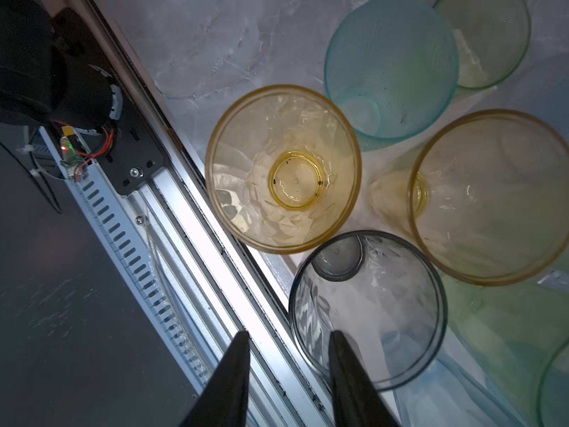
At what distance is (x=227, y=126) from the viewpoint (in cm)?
13.0

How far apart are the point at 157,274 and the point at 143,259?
0.03 meters

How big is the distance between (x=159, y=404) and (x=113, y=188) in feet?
0.83

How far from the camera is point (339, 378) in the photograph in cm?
7.6

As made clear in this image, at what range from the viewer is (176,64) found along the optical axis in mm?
272

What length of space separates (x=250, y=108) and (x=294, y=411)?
1.056 ft

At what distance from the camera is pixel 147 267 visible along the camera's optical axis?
0.29 m

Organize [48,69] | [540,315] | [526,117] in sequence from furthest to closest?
[48,69]
[540,315]
[526,117]

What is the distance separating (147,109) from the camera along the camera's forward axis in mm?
280

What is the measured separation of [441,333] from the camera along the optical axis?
122 mm

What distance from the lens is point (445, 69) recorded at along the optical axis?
0.14m

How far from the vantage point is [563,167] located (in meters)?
0.11

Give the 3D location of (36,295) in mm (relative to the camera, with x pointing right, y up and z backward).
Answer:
(-308, -95, -312)

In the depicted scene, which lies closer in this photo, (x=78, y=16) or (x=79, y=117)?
(x=79, y=117)

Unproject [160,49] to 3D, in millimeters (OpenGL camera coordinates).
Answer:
(-141, 175, -273)

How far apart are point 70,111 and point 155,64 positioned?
9.9 cm

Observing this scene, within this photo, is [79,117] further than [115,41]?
No
